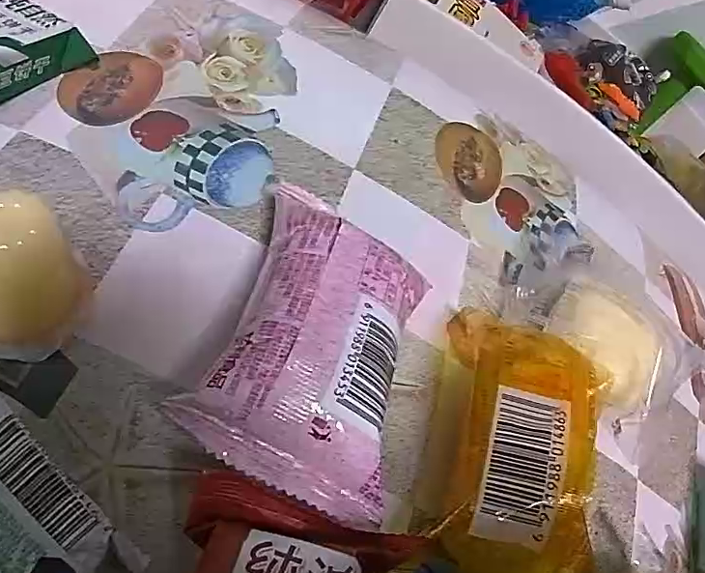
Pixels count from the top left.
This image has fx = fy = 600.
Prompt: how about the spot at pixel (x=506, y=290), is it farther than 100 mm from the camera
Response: Yes

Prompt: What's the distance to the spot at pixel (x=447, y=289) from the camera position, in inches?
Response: The spot at pixel (x=447, y=289) sits about 9.8 in away.

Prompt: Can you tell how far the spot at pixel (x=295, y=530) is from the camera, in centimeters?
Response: The camera is 13.5 cm from the spot at pixel (x=295, y=530).

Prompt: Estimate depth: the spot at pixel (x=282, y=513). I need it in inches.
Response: Approximately 5.4 in.

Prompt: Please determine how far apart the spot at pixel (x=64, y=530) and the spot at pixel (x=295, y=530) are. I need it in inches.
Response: Close to 2.2 in.

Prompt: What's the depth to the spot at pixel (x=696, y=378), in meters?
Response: Roughly 0.324 m from the viewpoint.

